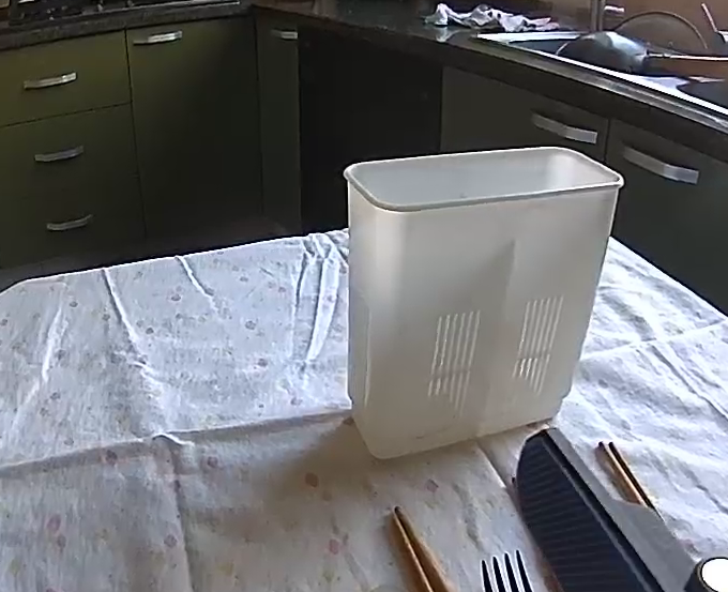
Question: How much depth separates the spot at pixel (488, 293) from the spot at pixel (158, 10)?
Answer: ~134 centimetres

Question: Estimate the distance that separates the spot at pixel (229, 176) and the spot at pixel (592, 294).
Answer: ~182 centimetres

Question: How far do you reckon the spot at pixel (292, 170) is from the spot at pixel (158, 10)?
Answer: ~61 centimetres

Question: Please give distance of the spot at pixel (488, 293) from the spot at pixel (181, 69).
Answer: ~171 centimetres

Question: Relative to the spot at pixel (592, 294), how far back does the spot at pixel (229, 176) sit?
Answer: ~169 centimetres

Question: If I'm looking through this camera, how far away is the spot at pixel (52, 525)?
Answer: ~31 centimetres

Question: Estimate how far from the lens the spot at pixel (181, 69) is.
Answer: ~179 centimetres

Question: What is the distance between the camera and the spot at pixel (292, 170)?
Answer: ~190 centimetres

